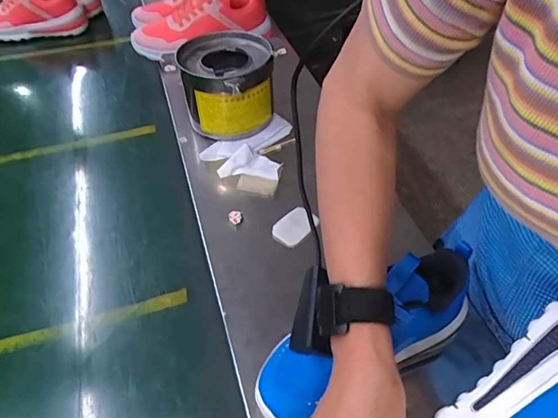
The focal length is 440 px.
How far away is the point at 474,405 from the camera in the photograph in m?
0.320

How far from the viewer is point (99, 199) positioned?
0.638 m

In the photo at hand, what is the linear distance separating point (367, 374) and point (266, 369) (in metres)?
0.135

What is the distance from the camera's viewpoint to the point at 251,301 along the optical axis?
19.41 inches

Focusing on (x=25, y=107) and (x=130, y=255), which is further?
(x=25, y=107)

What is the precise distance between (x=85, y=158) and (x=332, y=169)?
503 millimetres

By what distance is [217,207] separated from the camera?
0.593m

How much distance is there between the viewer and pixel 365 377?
293 millimetres

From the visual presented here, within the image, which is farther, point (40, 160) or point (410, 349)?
point (40, 160)

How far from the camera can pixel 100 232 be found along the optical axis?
600 mm

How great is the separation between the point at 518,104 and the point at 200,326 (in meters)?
0.396

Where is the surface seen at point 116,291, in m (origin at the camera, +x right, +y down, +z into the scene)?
(-0.196, 0.099, 0.532)

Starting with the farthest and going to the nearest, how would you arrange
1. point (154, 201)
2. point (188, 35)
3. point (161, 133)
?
point (188, 35) > point (161, 133) > point (154, 201)

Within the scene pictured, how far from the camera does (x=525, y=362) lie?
314mm

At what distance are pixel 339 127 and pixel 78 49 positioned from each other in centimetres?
88.0

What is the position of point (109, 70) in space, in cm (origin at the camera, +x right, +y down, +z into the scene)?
(-35.5, -29.0, 92.4)

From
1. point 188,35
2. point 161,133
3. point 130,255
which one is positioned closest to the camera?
point 130,255

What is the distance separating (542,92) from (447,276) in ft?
0.755

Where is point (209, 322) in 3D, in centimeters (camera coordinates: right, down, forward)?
(-8.0, 13.1, 50.9)

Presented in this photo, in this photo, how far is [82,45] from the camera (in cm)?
97.8

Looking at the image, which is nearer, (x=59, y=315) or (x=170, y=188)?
(x=59, y=315)

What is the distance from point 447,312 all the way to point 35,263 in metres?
0.492

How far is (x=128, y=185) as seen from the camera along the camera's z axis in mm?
649
